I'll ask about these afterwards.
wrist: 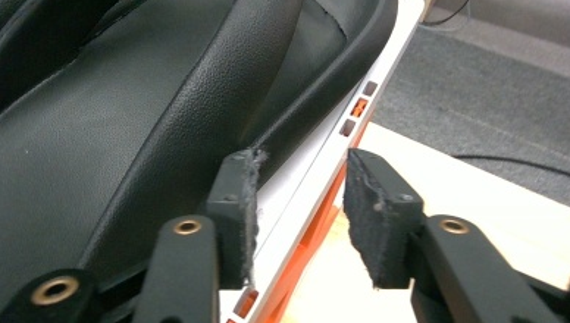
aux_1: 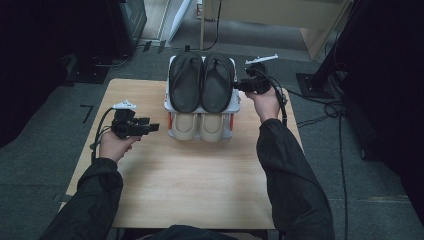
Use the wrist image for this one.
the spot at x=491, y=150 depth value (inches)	42.0
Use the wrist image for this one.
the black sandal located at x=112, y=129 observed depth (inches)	4.9
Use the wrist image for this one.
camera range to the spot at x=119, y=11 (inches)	5.8
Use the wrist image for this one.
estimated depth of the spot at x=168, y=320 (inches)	1.9
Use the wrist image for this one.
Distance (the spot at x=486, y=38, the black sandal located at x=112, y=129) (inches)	62.5
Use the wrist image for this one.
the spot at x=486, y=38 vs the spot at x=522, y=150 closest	spot at x=522, y=150
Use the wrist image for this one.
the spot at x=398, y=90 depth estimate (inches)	47.5
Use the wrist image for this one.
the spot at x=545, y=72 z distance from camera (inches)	48.5
